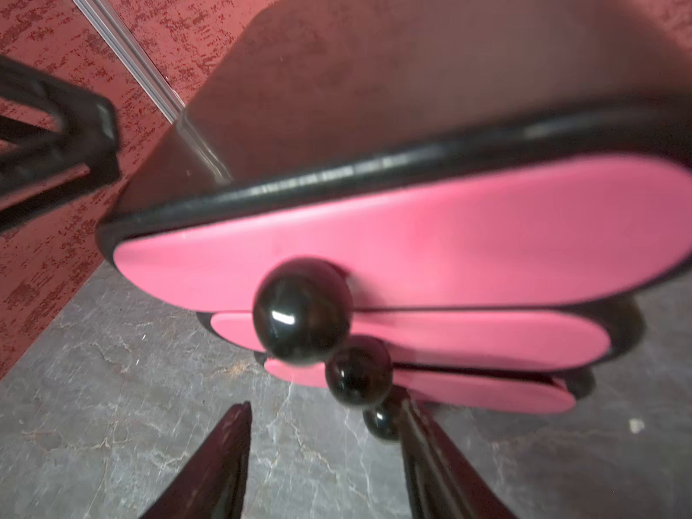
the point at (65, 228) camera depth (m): 0.473
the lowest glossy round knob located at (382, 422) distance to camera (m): 0.167
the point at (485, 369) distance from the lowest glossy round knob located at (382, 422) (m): 0.064
